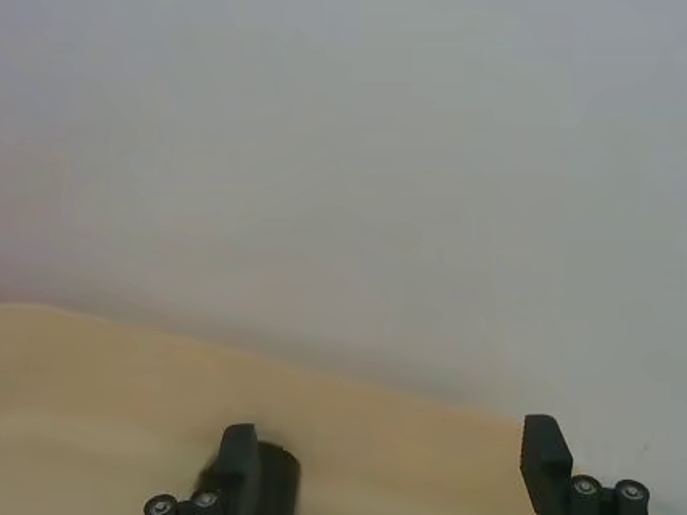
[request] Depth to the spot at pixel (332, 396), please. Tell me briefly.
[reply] In this image, the depth of the spot at pixel (332, 396) is roughly 0.373 m.
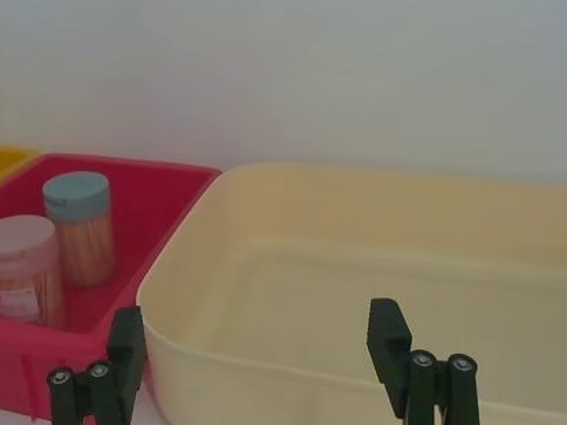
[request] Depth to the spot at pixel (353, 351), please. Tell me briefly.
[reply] In this image, the depth of the spot at pixel (353, 351) is roughly 0.382 m.
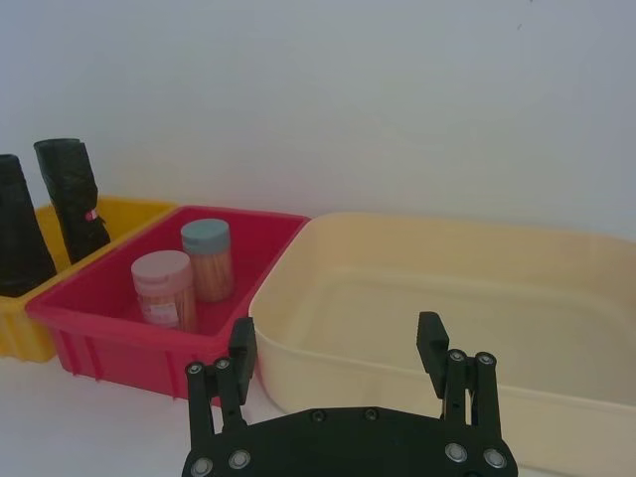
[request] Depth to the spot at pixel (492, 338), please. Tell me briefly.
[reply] In this image, the depth of the spot at pixel (492, 338) is roughly 0.385 m.
